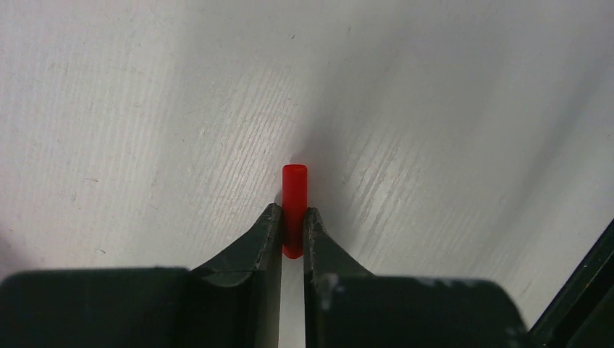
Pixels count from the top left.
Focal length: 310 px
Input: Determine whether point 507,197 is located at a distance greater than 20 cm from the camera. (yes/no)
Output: No
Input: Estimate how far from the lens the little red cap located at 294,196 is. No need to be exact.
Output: Approximately 13 cm
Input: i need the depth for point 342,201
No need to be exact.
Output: Approximately 14 cm
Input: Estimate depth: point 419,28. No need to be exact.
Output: Approximately 12 cm
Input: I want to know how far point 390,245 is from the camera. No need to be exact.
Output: Approximately 15 cm
